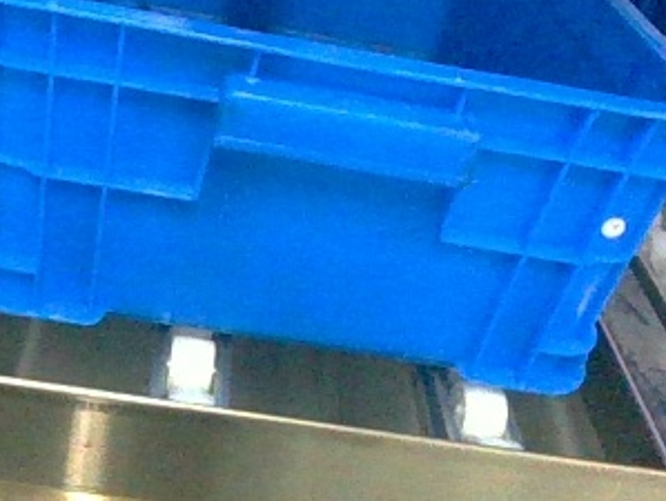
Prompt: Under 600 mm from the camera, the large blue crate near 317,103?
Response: yep

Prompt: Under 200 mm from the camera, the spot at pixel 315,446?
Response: nope

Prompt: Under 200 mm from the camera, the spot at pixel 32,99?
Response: nope

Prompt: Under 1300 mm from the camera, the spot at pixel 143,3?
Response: yep

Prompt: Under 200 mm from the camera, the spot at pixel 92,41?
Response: nope

